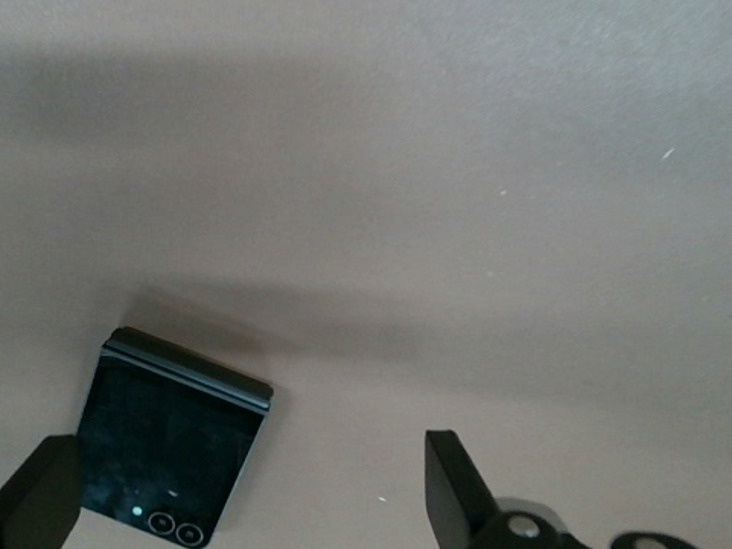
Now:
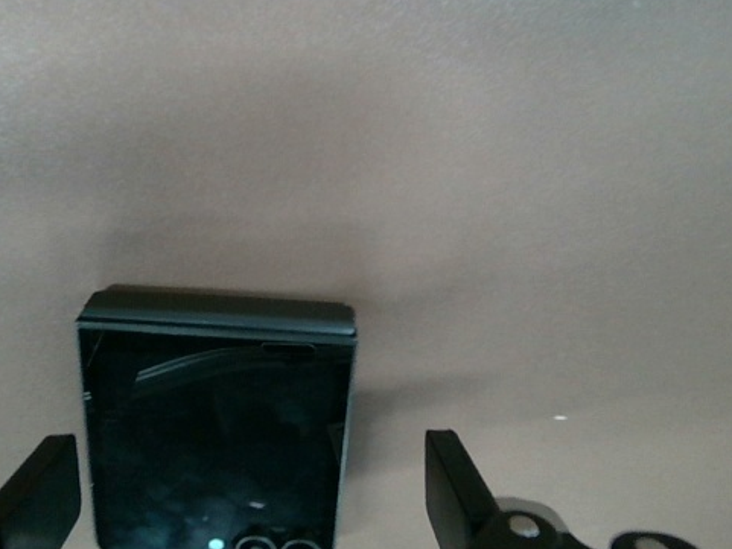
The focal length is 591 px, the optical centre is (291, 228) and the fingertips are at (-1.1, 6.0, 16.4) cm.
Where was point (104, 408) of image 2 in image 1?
[98, 403]
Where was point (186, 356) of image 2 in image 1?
[161, 388]
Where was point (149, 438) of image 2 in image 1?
[120, 431]
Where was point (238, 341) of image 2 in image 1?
[196, 390]
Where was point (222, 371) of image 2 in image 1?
[180, 404]
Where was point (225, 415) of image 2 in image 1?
[172, 431]
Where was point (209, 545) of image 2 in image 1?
[133, 509]
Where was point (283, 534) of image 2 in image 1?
[183, 517]
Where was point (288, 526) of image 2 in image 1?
[187, 513]
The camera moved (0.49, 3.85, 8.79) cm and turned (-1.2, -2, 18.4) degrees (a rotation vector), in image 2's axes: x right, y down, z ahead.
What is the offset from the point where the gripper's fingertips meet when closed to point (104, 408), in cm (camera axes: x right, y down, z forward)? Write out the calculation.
Match in image 1: (98, 403)
Lens distortion: small
With the camera's turn undone = (98, 403) rotated by (1.2, 2, -18.4) degrees = (183, 436)
Parallax in x = 183 - 104 = 79 px
Pixels from centre = 183 - 291 = -108 px
Depth = (focal length * move right - pixels from centre * move ahead) / parallax = (591 * 0.49 - (-108) * 8.79) / 79 = (289.59 - (-949.32)) / 79 = 1238.91 / 79 = 15.7 cm
Right of the camera = (x - centre x) * depth / focal length = (104 - 291) * 15.7 / 591 = -5.0 cm
Down from the camera = (y - centre y) * depth / focal length = (408 - 228) * 15.7 / 591 = 4.8 cm
From the fingertips = (right, down, depth) - fingertips = (-5.0, 4.8, 15.7) - (-1.1, 6.0, 16.4) = (-3.9, -1.2, -0.7) cm
Between the fingers? maybe
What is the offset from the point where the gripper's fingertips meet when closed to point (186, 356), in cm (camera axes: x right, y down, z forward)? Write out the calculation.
Match in image 1: (161, 388)
Lens distortion: small
With the camera's turn undone = (161, 388) rotated by (1.2, 2, -18.4) degrees = (237, 403)
Parallax in x = 237 - 186 = 51 px
Pixels from centre = 237 - 291 = -54 px
Depth = (focal length * move right - pixels from centre * move ahead) / parallax = (591 * 0.49 - (-54) * 8.79) / 51 = (289.59 - (-474.66)) / 51 = 764.25 / 51 = 15.0 cm
Right of the camera = (x - centre x) * depth / focal length = (186 - 291) * 15.0 / 591 = -2.7 cm
Down from the camera = (y - centre y) * depth / focal length = (356 - 228) * 15.0 / 591 = 3.2 cm
From the fingertips = (right, down, depth) - fingertips = (-2.7, 3.2, 15.0) - (-1.1, 6.0, 16.4) = (-1.6, -2.8, -1.4) cm
Between the fingers? no
